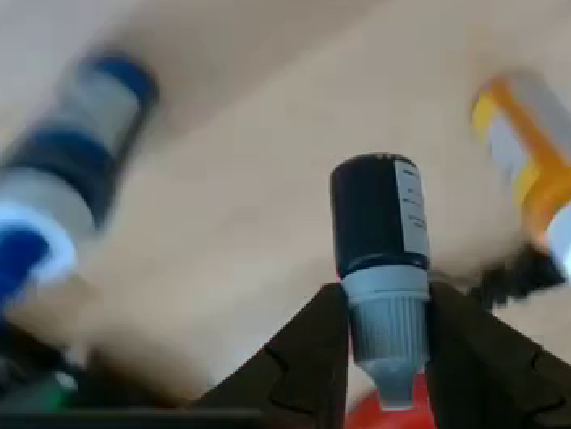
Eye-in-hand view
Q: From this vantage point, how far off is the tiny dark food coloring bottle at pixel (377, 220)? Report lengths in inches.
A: 3.8 in
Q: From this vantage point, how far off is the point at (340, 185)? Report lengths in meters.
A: 0.105 m
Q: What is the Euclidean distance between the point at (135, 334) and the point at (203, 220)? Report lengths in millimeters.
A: 93 mm
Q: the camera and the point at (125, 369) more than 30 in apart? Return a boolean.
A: false
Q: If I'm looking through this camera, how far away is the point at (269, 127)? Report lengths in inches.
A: 9.0 in
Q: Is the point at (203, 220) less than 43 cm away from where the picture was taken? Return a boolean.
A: true
